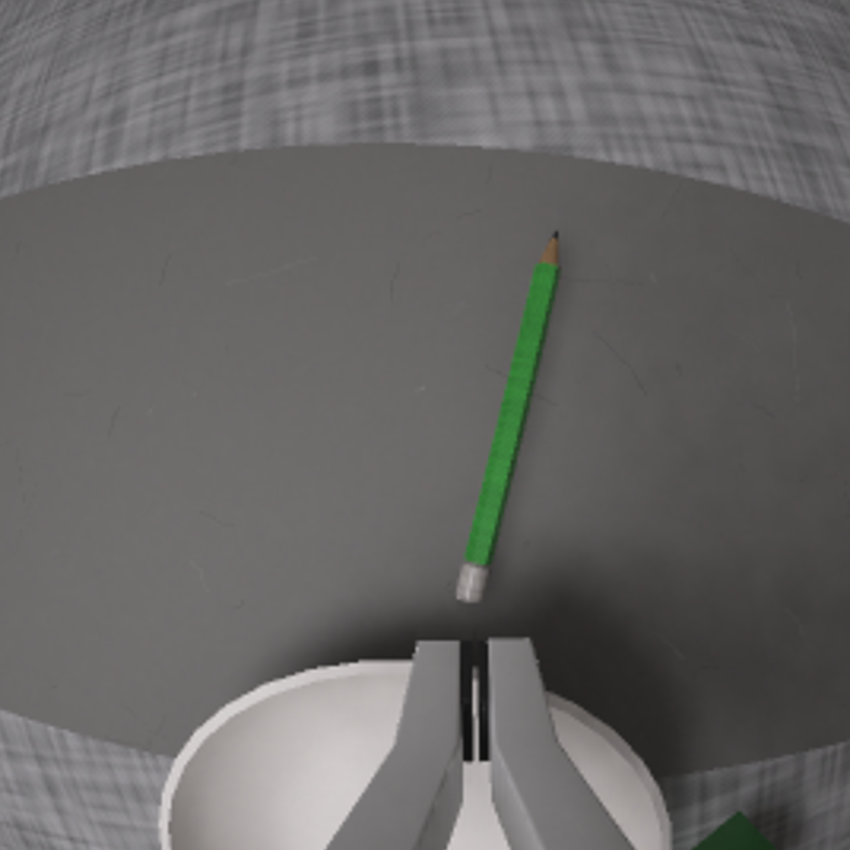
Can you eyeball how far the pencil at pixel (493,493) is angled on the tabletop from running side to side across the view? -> 76°.
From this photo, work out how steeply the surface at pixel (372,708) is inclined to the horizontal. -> 35°.
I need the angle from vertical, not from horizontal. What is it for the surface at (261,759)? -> 53°.
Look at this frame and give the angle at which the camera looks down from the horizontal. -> 84°.
